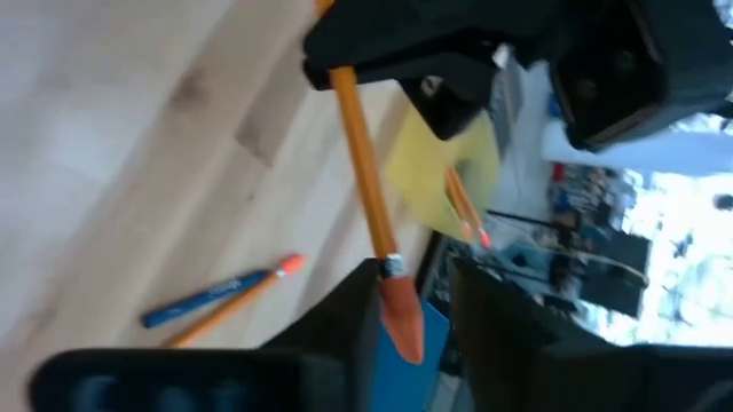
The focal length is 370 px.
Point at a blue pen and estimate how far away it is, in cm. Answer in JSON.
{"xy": [243, 282], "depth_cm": 24.4}
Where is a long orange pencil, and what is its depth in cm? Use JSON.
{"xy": [403, 321], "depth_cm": 10.4}
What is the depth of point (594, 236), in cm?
302.5
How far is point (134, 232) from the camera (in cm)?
18.1
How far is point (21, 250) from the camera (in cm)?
14.6
